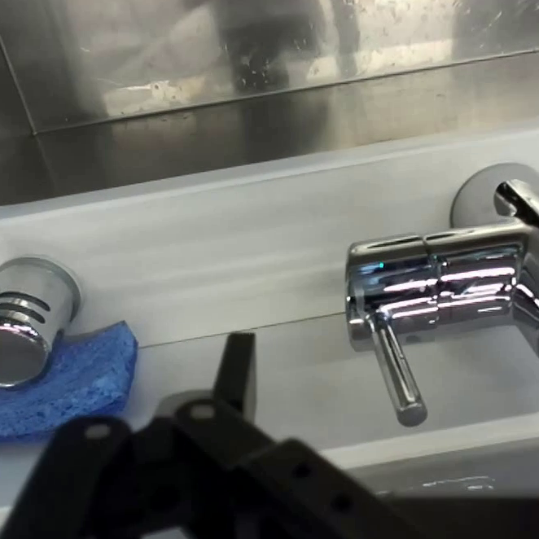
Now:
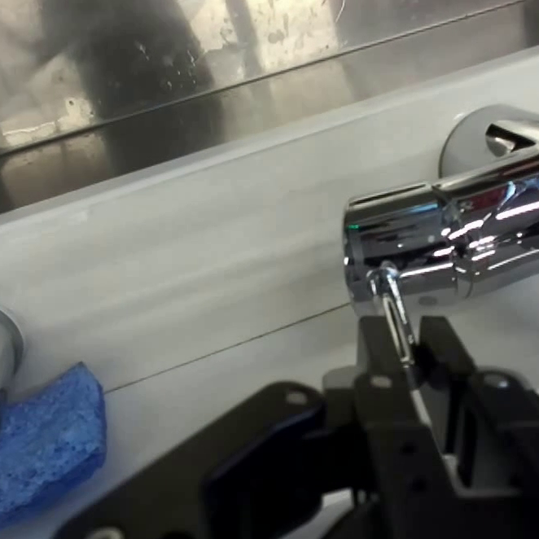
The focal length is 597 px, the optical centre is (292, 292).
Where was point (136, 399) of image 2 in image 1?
[162, 360]
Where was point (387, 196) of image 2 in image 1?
[386, 245]
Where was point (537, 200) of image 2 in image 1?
[505, 266]
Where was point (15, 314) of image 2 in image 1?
[78, 276]
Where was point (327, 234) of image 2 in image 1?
[343, 251]
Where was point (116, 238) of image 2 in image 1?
[165, 229]
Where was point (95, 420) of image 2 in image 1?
[124, 373]
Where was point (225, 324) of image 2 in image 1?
[245, 310]
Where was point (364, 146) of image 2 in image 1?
[385, 183]
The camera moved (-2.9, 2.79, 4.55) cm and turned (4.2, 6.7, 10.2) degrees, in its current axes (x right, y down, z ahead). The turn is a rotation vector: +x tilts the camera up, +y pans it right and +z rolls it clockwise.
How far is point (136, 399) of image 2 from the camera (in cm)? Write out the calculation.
Match in image 1: (162, 360)
Lens distortion: small
Without the rotation = (162, 360) rotated by (-4.2, -6.7, -10.2) degrees = (104, 437)
Shift in y = 437 - 399 = 38 px
Pixels from centre = 437 - 292 = 145 px
Depth = (focal length · move down - pixels from centre · move ahead) / shift = (597 · 2.79 - 145 · 4.55) / 38 = (1665.63 - 659.75) / 38 = 1005.88 / 38 = 26.5 cm
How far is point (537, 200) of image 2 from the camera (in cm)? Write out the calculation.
Match in image 1: (505, 266)
Lens distortion: small
Without the rotation = (505, 266) rotated by (-4.2, -6.7, -10.2) degrees = (425, 280)
Shift in x = 425 - 537 = -112 px
Pixels from centre = 425 - 292 = 133 px
Depth = (focal length · move right - pixels from centre · move ahead) / shift = (597 · (-2.9) - 133 · 4.55) / (-112) = (-1731.3 - 605.15) / (-112) = -2336.45 / (-112) = 20.9 cm
